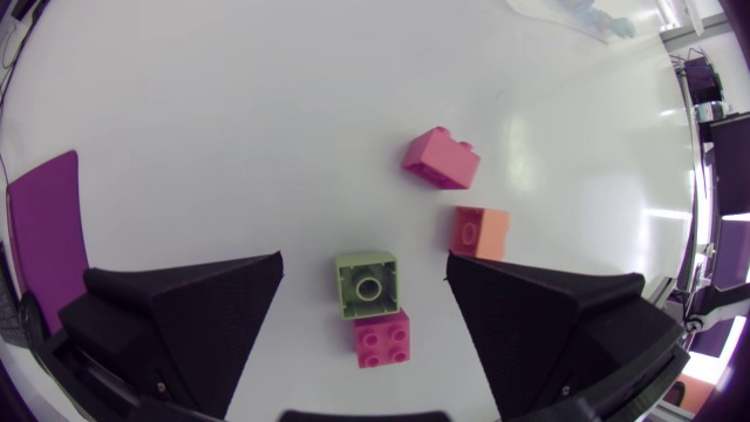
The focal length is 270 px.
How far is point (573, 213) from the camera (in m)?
0.182
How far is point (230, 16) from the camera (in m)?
0.139
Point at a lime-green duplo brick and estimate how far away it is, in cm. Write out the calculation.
Pixel: (366, 270)
Edge pixels: (338, 287), (396, 282)
Size in pixels = sqrt((396 - 338)**2 + (287 - 282)**2) = 58 px
Actual size ~ 3.1 cm
Depth = focal length * actual size / size in pixels = 270 * 3.1 / 58 = 14.4 cm
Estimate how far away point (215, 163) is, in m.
0.139
